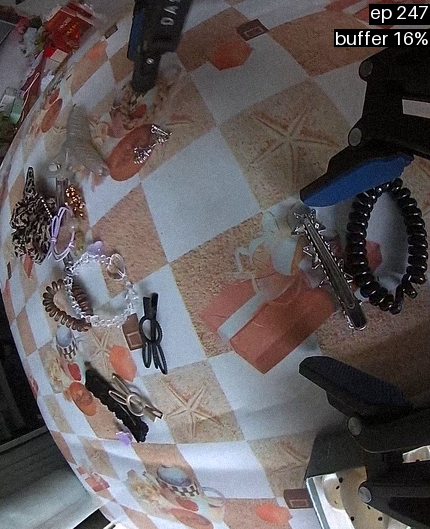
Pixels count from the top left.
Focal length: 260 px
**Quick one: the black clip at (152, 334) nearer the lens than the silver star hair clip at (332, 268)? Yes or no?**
No

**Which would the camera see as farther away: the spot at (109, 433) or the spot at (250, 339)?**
The spot at (109, 433)

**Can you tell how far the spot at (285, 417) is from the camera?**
126 mm

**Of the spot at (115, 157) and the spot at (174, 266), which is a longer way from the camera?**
The spot at (115, 157)

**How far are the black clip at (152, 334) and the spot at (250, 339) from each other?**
67 mm

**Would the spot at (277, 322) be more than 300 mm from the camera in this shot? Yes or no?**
No

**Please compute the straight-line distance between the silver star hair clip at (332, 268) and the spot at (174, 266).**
93 mm

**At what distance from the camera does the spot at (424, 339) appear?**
92 mm

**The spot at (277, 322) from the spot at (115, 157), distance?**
173 mm

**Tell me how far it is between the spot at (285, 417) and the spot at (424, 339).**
91 mm

